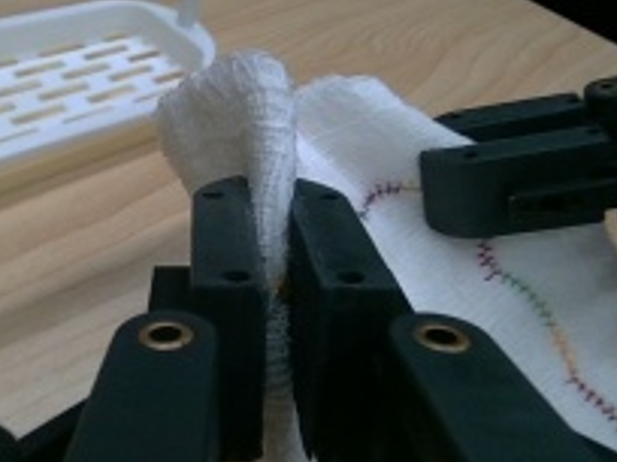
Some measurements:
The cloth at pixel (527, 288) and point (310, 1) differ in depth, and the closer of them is the cloth at pixel (527, 288).
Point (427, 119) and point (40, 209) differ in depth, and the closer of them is point (427, 119).
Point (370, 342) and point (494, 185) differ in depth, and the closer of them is point (370, 342).
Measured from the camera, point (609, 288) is 163 millimetres away.
